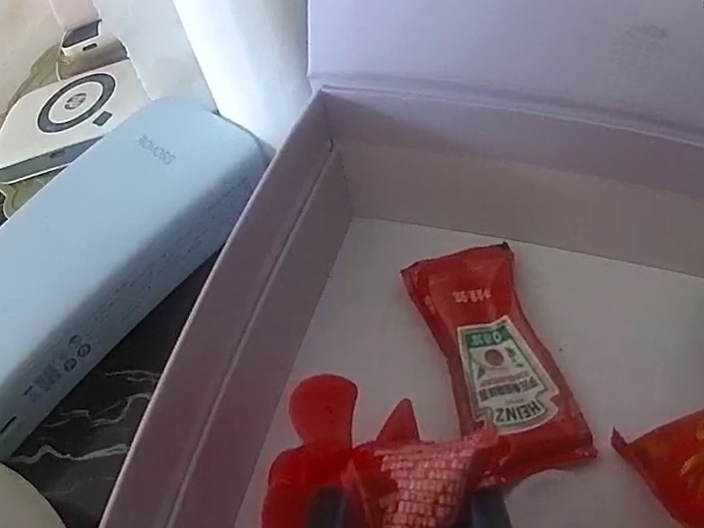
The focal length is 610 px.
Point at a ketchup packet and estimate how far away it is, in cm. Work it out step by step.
Location: (510, 386)
Endpoints: (451, 384), (542, 344)
Apparent size = sqrt((542 - 451)^2 + (384 - 344)^2) = 99 px
Physical size ≈ 2.8 cm
Distance from the camera = focal length * physical size / apparent size = 610 * 2.8 / 99 = 17.3 cm
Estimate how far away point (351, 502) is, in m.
0.11
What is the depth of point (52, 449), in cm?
17.4
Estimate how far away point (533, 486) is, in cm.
15.6
